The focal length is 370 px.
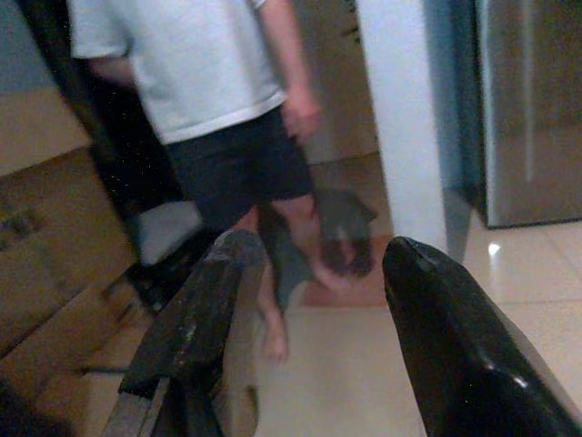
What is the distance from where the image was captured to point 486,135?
1.25m

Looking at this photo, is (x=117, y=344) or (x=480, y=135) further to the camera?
(x=480, y=135)

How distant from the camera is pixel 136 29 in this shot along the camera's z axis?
2.623ft

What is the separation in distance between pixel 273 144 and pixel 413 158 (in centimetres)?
36.9

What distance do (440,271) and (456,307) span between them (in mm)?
10

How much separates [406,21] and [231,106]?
17.61 inches

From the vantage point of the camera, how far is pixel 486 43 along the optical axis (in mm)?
1120

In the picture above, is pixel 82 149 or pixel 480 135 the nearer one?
pixel 82 149

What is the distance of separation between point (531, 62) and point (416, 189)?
0.55 meters

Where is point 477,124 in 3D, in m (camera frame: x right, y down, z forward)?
(0.626, -0.314, 1.260)

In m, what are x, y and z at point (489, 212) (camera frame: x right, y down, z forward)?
(0.722, -0.015, 1.364)

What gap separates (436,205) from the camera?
1015 millimetres

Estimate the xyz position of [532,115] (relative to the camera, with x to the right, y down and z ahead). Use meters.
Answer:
(0.762, -0.323, 1.181)

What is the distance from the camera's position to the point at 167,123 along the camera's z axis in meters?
0.88

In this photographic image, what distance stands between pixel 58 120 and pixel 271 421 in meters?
0.90

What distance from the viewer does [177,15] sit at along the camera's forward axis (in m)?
0.78

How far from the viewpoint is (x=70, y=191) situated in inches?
35.35

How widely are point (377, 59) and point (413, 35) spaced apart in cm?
9.2

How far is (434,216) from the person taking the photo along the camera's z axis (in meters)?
1.03

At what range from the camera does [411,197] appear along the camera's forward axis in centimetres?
101.8
